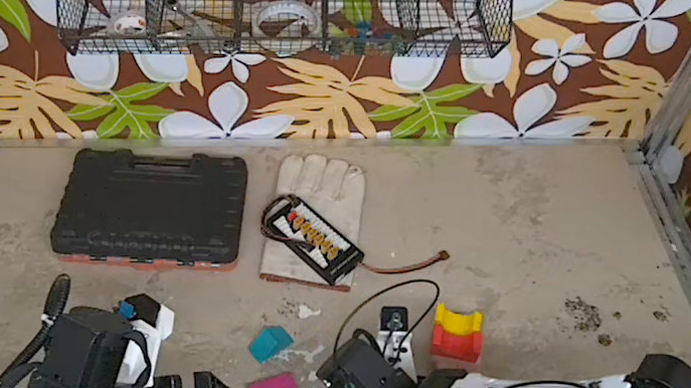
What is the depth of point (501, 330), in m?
1.01
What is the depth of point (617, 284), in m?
1.05
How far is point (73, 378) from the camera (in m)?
0.59
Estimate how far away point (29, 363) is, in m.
0.62
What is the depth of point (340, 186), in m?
1.15
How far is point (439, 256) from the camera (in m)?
1.08
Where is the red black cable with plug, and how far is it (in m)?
(444, 254), 1.084 m
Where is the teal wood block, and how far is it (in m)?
(265, 346), 0.977 m
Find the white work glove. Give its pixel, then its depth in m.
(333, 189), 1.151 m
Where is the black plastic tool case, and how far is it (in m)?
(114, 206), 1.094 m
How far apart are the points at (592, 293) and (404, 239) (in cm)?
27.4
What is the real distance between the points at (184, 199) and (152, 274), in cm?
12.2
